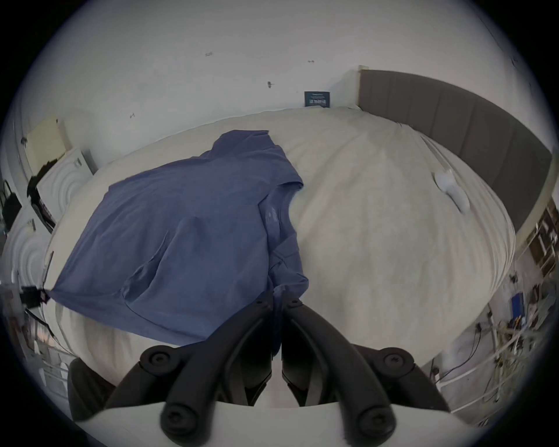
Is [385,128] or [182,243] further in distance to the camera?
[385,128]

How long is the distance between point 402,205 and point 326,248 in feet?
0.542

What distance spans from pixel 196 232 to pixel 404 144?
1.920 ft

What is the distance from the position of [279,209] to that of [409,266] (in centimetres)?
19.7

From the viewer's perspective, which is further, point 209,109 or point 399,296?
point 209,109

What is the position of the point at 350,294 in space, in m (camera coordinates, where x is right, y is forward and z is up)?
(0.077, 0.158, -0.076)

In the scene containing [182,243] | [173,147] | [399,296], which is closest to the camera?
[399,296]

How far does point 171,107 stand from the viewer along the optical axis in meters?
0.759

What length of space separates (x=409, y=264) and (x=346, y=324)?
4.48 inches

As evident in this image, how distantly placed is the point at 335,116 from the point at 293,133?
32.1cm

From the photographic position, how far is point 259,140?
1.263 ft

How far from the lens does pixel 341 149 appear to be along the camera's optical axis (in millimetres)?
367

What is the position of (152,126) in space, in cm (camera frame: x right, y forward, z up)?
(-90.5, 81.1, 69.1)

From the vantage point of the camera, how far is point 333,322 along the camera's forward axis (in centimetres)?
14.2

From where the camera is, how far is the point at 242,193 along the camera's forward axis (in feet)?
0.875

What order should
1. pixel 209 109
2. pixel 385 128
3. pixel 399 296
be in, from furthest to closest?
pixel 209 109, pixel 385 128, pixel 399 296

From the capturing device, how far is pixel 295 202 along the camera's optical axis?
25.6 centimetres

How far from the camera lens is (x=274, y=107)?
899 millimetres

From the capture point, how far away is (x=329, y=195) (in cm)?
26.1

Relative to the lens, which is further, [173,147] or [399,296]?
[173,147]

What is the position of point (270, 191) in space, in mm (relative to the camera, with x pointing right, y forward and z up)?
(-14, 259, 51)

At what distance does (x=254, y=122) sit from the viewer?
0.638m

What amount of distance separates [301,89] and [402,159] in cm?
86.6
